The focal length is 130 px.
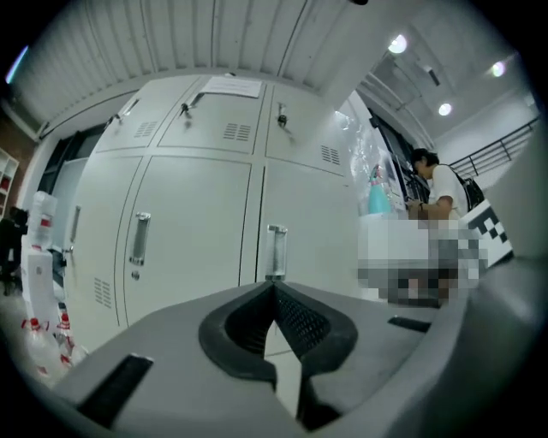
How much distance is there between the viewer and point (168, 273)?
0.201m

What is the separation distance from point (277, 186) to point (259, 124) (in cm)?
20.7

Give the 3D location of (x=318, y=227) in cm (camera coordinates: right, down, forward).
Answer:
(10.8, 2.1, 29.7)

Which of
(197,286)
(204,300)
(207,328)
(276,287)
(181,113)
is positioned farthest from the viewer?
(181,113)

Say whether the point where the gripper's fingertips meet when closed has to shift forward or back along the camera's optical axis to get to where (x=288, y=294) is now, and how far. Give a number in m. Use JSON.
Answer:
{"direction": "back", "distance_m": 0.027}

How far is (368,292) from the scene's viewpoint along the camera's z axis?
289mm

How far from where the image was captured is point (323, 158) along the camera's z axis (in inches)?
13.94

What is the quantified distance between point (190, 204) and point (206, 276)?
0.491ft

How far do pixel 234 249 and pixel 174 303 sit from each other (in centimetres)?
16.9

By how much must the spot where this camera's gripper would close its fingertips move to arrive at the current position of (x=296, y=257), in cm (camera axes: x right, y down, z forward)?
(4.1, 3.0, 15.7)

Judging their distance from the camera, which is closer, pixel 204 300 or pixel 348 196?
pixel 204 300

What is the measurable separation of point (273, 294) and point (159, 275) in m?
0.250

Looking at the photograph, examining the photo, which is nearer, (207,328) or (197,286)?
(207,328)

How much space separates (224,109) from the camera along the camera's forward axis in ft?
1.020

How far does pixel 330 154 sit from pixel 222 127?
0.330 metres

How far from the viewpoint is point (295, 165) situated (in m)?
0.321

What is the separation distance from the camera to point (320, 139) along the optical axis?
0.374 meters

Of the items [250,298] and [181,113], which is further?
[181,113]

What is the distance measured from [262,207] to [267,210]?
0.043 ft

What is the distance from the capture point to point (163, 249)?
0.208 meters

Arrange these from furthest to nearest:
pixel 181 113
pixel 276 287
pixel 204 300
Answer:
pixel 181 113 → pixel 276 287 → pixel 204 300

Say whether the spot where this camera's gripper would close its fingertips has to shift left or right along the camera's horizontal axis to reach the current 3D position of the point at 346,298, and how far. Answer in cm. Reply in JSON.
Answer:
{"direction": "right", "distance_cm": 4.0}

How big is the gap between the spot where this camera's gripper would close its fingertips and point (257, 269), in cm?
14.7

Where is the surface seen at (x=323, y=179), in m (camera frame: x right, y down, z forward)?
(0.136, -0.107, 0.334)

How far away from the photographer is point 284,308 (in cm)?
8.6

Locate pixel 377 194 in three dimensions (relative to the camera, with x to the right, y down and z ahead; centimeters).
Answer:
(37.9, -8.6, 39.5)

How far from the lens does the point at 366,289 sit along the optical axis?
0.969 ft
